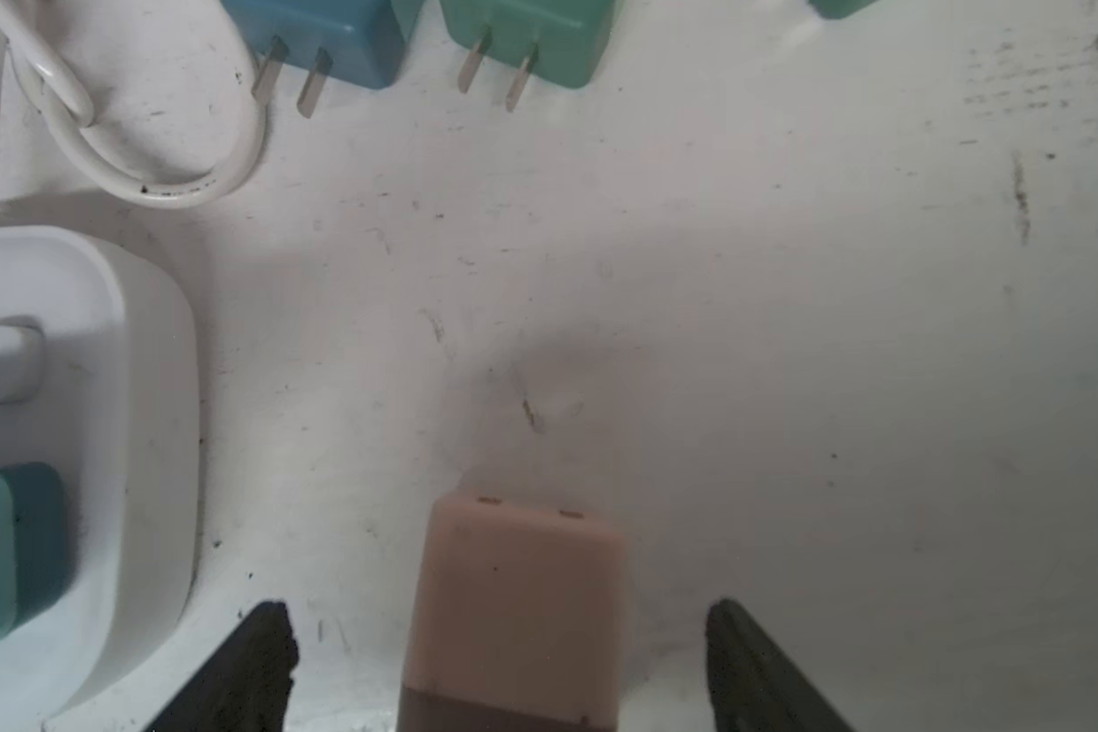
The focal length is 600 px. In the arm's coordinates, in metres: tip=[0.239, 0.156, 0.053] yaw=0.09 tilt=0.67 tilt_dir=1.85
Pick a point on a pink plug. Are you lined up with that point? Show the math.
Pink plug: pixel (514, 642)
Where the gripper would land if it went straight down: (500, 604)
Error right in the image ≈ 0.003 m
Error up in the image ≈ -0.005 m
Image right, in the arm's axes = (cos(yaw), sin(yaw)) = (cos(0.09), sin(0.09)) = (0.996, 0.090)
Image up, in the arm's axes = (-sin(yaw), cos(yaw)) = (-0.090, 0.996)
Move = error right × image right + error up × image up = 0.003 × (0.996, 0.090) + (-0.005) × (-0.090, 0.996) = (0.003, -0.005) m
New position = tip + move = (0.239, 0.156) + (0.003, -0.005) = (0.242, 0.151) m
Length of the move = √(0.003² + (-0.005)²) = 0.006 m
Lined up (within 0.02 m)? 0.006 < 0.02, so yes
